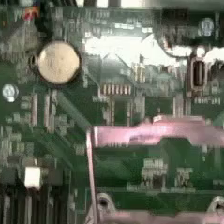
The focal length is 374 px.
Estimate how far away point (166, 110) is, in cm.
19.8
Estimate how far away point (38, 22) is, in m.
0.197
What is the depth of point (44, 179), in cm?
18.8
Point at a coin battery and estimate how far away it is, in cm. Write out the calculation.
Location: (57, 62)
Edges: (43, 47), (73, 78)
Size in pixels = √((73 − 43)² + (78 − 47)²) = 43 px
Actual size ≈ 2.3 cm
Distance = focal length × actual size ÷ size in pixels = 374 × 2.3 ÷ 43 = 20.0 cm
